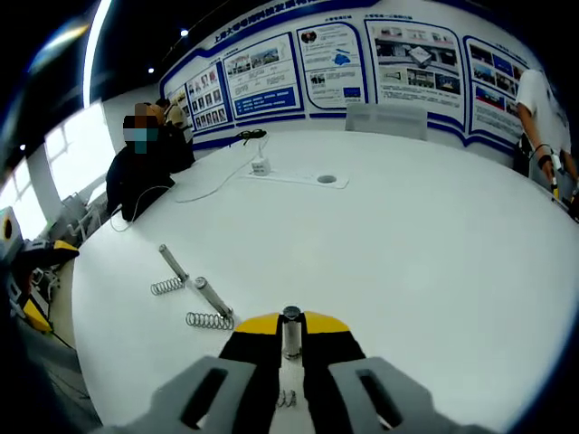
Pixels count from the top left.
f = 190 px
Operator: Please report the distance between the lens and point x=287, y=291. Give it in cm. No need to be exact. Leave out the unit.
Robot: 19
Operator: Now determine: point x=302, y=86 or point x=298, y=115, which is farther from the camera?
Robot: point x=298, y=115
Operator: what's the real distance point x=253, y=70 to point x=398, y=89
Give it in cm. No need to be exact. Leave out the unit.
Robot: 181
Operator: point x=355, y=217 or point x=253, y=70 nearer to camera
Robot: point x=355, y=217
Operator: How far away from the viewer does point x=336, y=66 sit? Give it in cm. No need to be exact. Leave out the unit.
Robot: 144
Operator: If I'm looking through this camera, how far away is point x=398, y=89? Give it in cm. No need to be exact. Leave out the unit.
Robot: 129
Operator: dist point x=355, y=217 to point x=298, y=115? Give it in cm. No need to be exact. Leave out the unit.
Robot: 223
